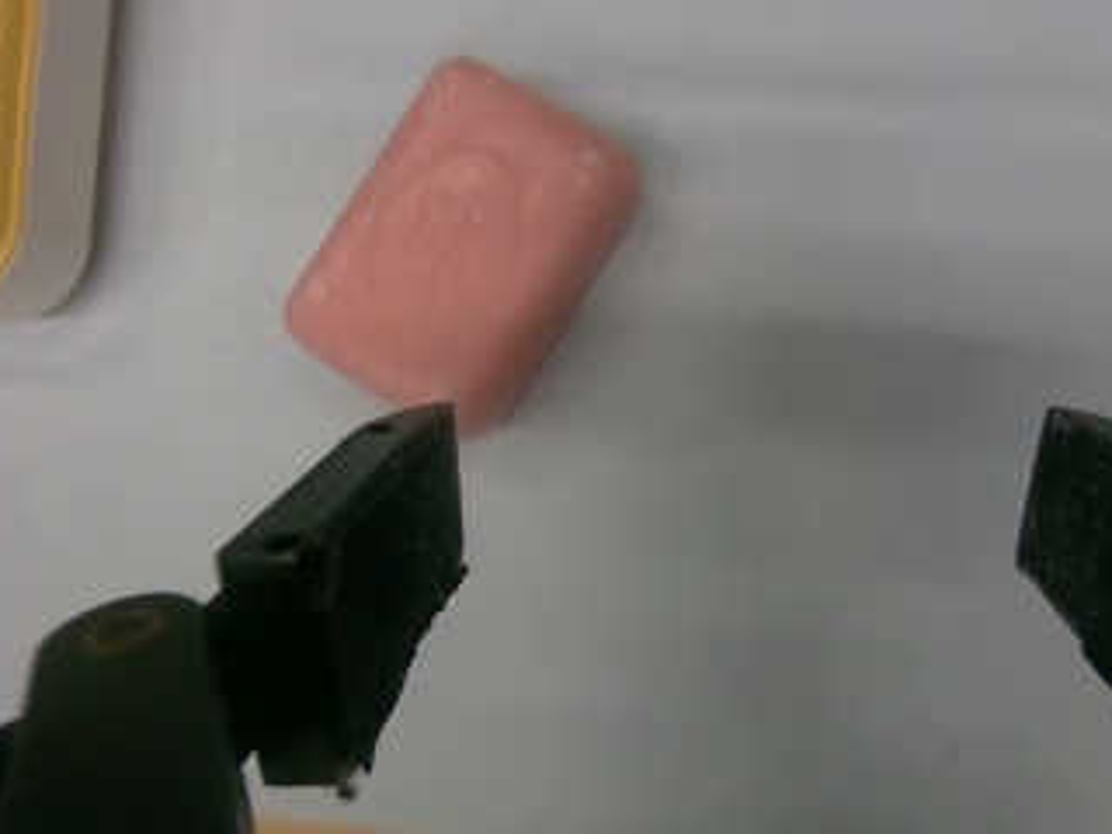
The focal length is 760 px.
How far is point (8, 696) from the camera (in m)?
0.200
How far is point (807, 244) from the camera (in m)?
0.189
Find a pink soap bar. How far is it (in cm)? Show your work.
Location: (484, 217)
Opposite edges: (375, 392), (555, 107)
Span in pixels = √((555 − 375)² + (392 − 107)²) = 337 px
Actual span ≈ 7.5 cm
Distance from the camera = focal length × actual span / span in pixels = 760 × 7.5 / 337 = 16.9 cm
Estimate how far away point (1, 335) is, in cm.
20.6
